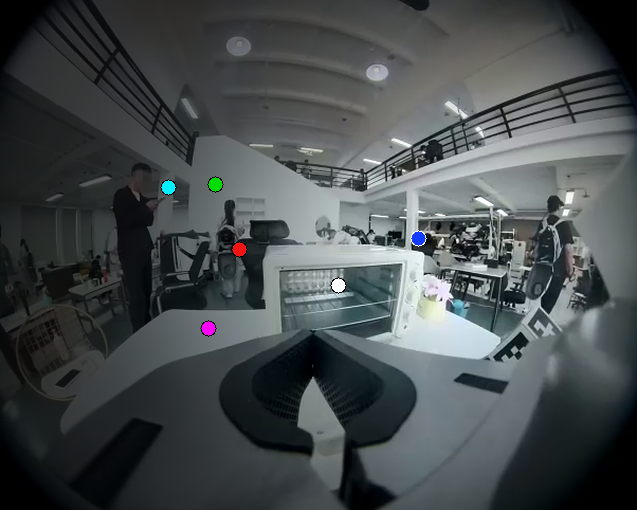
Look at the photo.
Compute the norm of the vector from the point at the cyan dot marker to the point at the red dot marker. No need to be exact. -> 3.0 m
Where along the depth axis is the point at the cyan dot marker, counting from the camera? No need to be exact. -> 2.4 m
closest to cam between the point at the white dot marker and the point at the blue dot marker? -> the point at the white dot marker
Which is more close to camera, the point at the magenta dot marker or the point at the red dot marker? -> the point at the magenta dot marker
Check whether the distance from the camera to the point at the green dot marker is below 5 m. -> yep
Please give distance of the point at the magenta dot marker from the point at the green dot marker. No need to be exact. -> 4.1 m
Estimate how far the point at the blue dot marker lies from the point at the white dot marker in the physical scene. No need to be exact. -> 3.1 m
